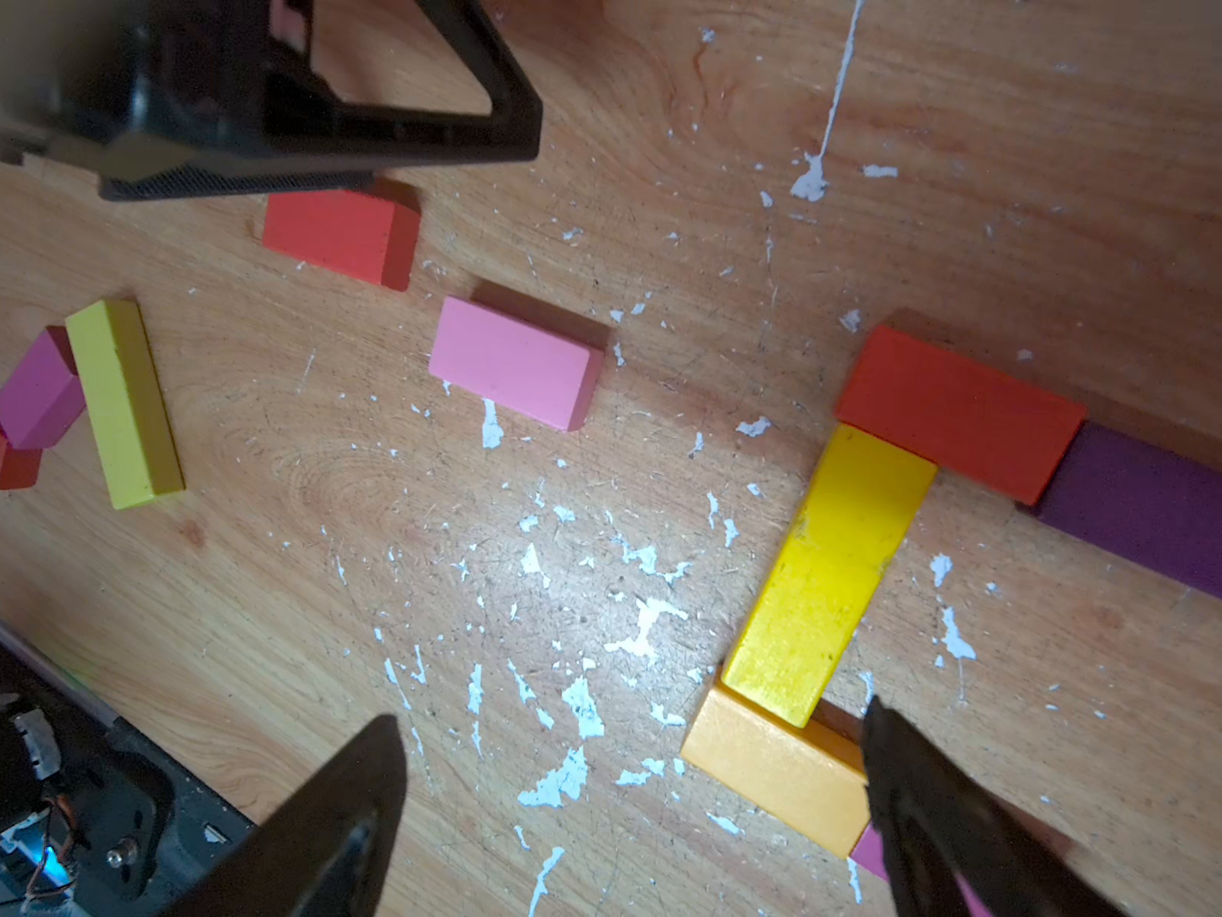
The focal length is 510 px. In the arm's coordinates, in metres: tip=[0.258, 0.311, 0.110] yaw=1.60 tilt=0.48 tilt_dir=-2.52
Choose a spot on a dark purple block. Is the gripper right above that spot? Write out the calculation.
Dark purple block: pixel (1187, 520)
Spot straight below the gripper: (711, 579)
Offset right in the picture ≈ 0.128 m
Offset up in the picture ≈ 0.031 m
Picture right, in the arm's axes = (cos(yaw), sin(yaw)) = (cos(1.60), sin(1.60)) = (-0.029, 1.000)
Picture up, in the arm's axes = (-sin(yaw), cos(yaw)) = (-1.000, -0.029)
Move = offset right × picture right + offset up × picture up = 0.128 × (-0.029, 1.000) + 0.031 × (-1.000, -0.029) = (-0.035, 0.127) m
Target = tip + move = (0.258, 0.311) + (-0.035, 0.127) = (0.223, 0.438) m
Distance to move = √((-0.035)² + 0.127²) = 0.132 m
Lined up (within 0.02 m)? 0.132 ≥ 0.02, so no
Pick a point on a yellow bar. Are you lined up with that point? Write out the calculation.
Yellow bar: pixel (871, 479)
Spot straight below the gripper: (711, 579)
Offset right in the picture ≈ 0.050 m
Offset up in the picture ≈ 0.039 m
Picture right, in the arm's axes = (cos(yaw), sin(yaw)) = (cos(1.60), sin(1.60)) = (-0.029, 1.000)
Picture up, in the arm's axes = (-sin(yaw), cos(yaw)) = (-1.000, -0.029)
Move = offset right × picture right + offset up × picture up = 0.050 × (-0.029, 1.000) + 0.039 × (-1.000, -0.029) = (-0.040, 0.049) m
Target = tip + move = (0.258, 0.311) + (-0.040, 0.049) = (0.218, 0.360) m
Distance to move = √((-0.040)² + 0.049²) = 0.063 m
Lined up (within 0.02 m)? 0.063 ≥ 0.02, so no
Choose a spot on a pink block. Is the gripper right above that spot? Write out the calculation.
Pink block: pixel (494, 354)
Spot straight below the gripper: (711, 579)
Offset right in the picture ≈ -0.077 m
Offset up in the picture ≈ 0.075 m
Picture right, in the arm's axes = (cos(yaw), sin(yaw)) = (cos(1.60), sin(1.60)) = (-0.029, 1.000)
Picture up, in the arm's axes = (-sin(yaw), cos(yaw)) = (-1.000, -0.029)
Move = offset right × picture right + offset up × picture up = -0.077 × (-0.029, 1.000) + 0.075 × (-1.000, -0.029) = (-0.073, -0.079) m
Target = tip + move = (0.258, 0.311) + (-0.073, -0.079) = (0.185, 0.232) m
Distance to move = √((-0.073)² + (-0.079)²) = 0.108 m
Lined up (within 0.02 m)? 0.108 ≥ 0.02, so no
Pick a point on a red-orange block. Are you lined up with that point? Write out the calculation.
Red-orange block: pixel (978, 422)
Spot straight below the gripper: (711, 579)
Offset right in the picture ≈ 0.078 m
Offset up in the picture ≈ 0.055 m
Picture right, in the arm's axes = (cos(yaw), sin(yaw)) = (cos(1.60), sin(1.60)) = (-0.029, 1.000)
Picture up, in the arm's axes = (-sin(yaw), cos(yaw)) = (-1.000, -0.029)
Move = offset right × picture right + offset up × picture up = 0.078 × (-0.029, 1.000) + 0.055 × (-1.000, -0.029) = (-0.057, 0.076) m
Target = tip + move = (0.258, 0.311) + (-0.057, 0.076) = (0.201, 0.387) m
Distance to move = √((-0.057)² + 0.076²) = 0.095 m
Lined up (within 0.02 m)? 0.095 ≥ 0.02, so no
